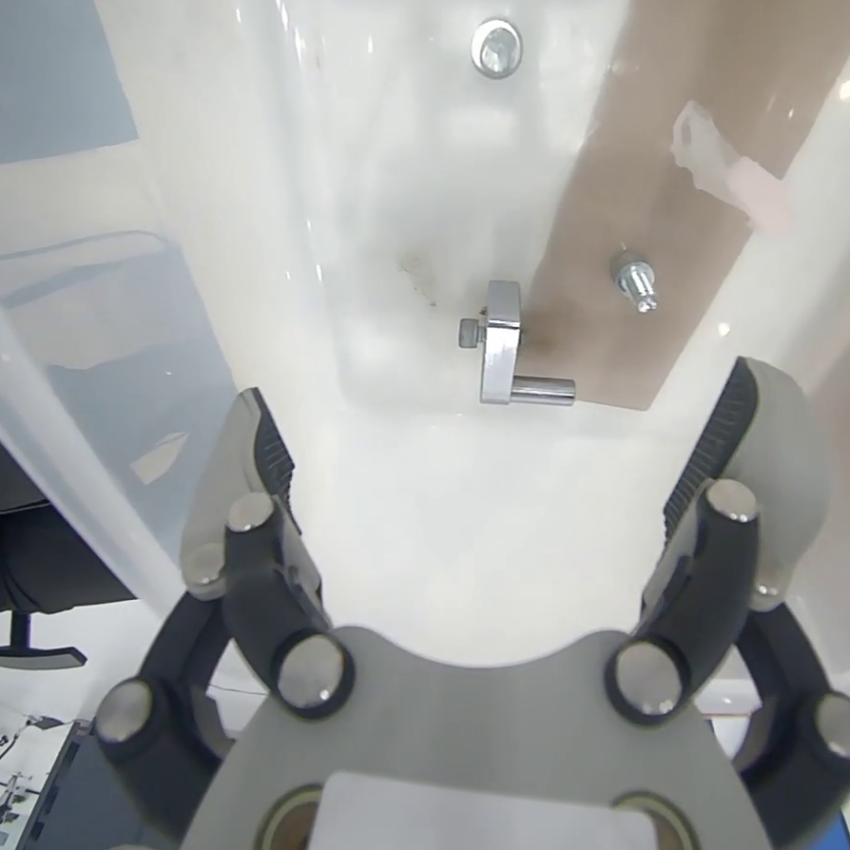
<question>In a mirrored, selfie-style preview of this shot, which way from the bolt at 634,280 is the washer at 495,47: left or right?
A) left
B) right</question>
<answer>B</answer>
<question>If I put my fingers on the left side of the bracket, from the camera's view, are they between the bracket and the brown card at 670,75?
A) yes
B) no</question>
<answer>B</answer>
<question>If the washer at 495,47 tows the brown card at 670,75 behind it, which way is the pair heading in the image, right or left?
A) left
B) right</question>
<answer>A</answer>
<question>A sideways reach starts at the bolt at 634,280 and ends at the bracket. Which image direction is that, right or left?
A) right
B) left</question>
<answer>B</answer>
